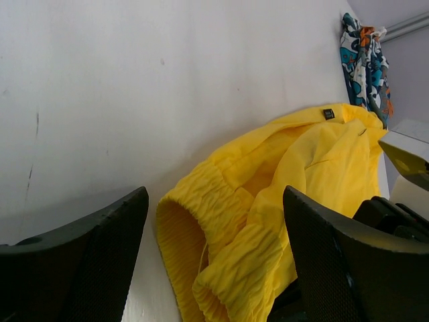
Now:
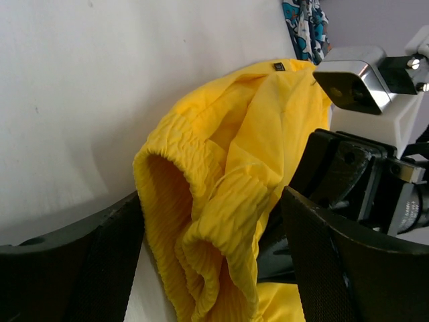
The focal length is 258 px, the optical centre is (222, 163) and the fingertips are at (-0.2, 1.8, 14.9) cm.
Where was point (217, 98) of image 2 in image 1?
[254, 148]
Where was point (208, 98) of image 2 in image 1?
[244, 149]
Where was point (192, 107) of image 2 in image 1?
[228, 156]
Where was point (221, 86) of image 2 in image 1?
[261, 136]
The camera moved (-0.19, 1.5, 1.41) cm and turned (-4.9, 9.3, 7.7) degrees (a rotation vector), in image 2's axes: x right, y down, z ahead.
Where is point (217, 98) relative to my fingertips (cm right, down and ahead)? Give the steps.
In image 1: (254, 148)
Lens distortion: small
Corrected for the turn = (254, 148) rotated by (4.9, -9.3, -7.7) degrees = (208, 125)
Shift in y = 125 − 98 = 27 px
Pixels from centre = 125 − 163 = -38 px
Depth = (focal length × move down − pixels from centre × move ahead) ÷ shift = (258 × 1.5 − (-38) × 1.41) ÷ 27 = (387 − (-53.58)) ÷ 27 = 440.58 ÷ 27 = 16.3 cm
Right of the camera = (x − centre x) × depth ÷ focal length = (217 − 222) × 16.3 ÷ 258 = -0.3 cm
Down from the camera = (y − centre y) × depth ÷ focal length = (98 − 163) × 16.3 ÷ 258 = -4.1 cm
From the fingertips = (right, down, depth) − fingertips = (-0.3, -4.1, 16.3) − (-0.2, 1.8, 14.9) = (-0.1, -5.9, 1.4) cm
Between the fingers? no
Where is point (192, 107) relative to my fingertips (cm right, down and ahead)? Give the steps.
In image 1: (228, 156)
Lens distortion: small
Corrected for the turn = (228, 156) rotated by (4.9, -9.3, -7.7) degrees = (183, 136)
Shift in y = 136 − 107 = 29 px
Pixels from centre = 136 − 163 = -27 px
Depth = (focal length × move down − pixels from centre × move ahead) ÷ shift = (258 × 1.5 − (-27) × 1.41) ÷ 29 = (387 − (-38.07)) ÷ 29 = 425.07 ÷ 29 = 14.7 cm
Right of the camera = (x − centre x) × depth ÷ focal length = (192 − 222) × 14.7 ÷ 258 = -1.7 cm
Down from the camera = (y − centre y) × depth ÷ focal length = (107 − 163) × 14.7 ÷ 258 = -3.2 cm
From the fingertips = (right, down, depth) − fingertips = (-1.7, -3.2, 14.7) − (-0.2, 1.8, 14.9) = (-1.5, -5.0, -0.2) cm
Between the fingers? no
